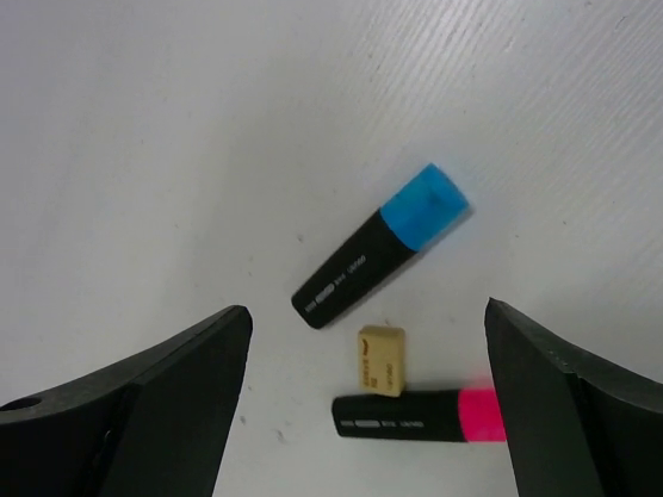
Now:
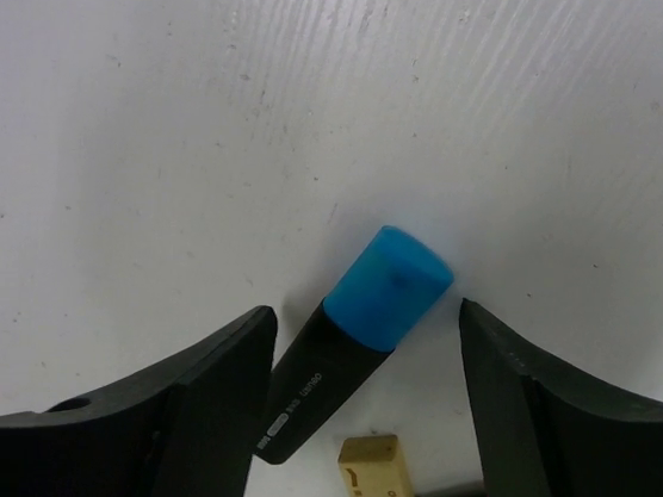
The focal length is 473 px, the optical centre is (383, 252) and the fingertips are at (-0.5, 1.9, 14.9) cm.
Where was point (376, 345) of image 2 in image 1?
[407, 242]
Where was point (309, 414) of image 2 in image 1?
[348, 291]
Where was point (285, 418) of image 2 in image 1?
[331, 289]
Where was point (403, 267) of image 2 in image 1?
[438, 191]
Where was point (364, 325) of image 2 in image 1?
[403, 226]
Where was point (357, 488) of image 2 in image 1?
[366, 356]
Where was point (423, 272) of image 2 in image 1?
[450, 197]
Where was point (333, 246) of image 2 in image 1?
[396, 175]
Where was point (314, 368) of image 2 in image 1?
[361, 252]
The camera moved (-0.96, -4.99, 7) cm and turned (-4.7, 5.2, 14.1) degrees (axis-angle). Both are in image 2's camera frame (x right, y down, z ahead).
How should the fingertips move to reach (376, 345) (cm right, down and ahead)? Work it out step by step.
In image 1: (407, 242)
Lens distortion: small
Corrected for the turn = (407, 242) rotated by (4.7, -5.2, -14.1) degrees = (357, 203)
Disparity in y = 203 - 345 = -142 px
Pixels from centre = 203 - 252 = -49 px
Depth = (focal length * move down - pixels from centre * move ahead) / disparity = (473 * (-4.99) - (-49) * 7) / (-142) = (-2360.27 - (-343)) / (-142) = -2017.27 / (-142) = 14.2 cm
Right of the camera = (x - centre x) * depth / focal length = (376 - 383) * 14.2 / 473 = -0.2 cm
Down from the camera = (y - centre y) * depth / focal length = (345 - 252) * 14.2 / 473 = 2.8 cm
Offset = (right, down, depth) - fingertips = (-0.2, 2.8, 14.2) - (-0.5, 1.9, 14.9) = (0.3, 0.9, -0.7) cm
Between the fingers? yes
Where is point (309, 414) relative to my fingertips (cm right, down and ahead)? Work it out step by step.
In image 1: (348, 291)
Lens distortion: small
Corrected for the turn = (348, 291) rotated by (4.7, -5.2, -14.1) degrees = (311, 265)
Disparity in y = 265 - 414 = -149 px
Pixels from centre = 265 - 252 = 13 px
Depth = (focal length * move down - pixels from centre * move ahead) / disparity = (473 * (-4.99) - 13 * 7) / (-149) = (-2360.27 - 91) / (-149) = -2451.27 / (-149) = 16.5 cm
Right of the camera = (x - centre x) * depth / focal length = (309 - 383) * 16.5 / 473 = -2.6 cm
Down from the camera = (y - centre y) * depth / focal length = (414 - 252) * 16.5 / 473 = 5.7 cm
Offset = (right, down, depth) - fingertips = (-2.6, 5.7, 16.5) - (-0.5, 1.9, 14.9) = (-2.1, 3.8, 1.6) cm
Between the fingers? no
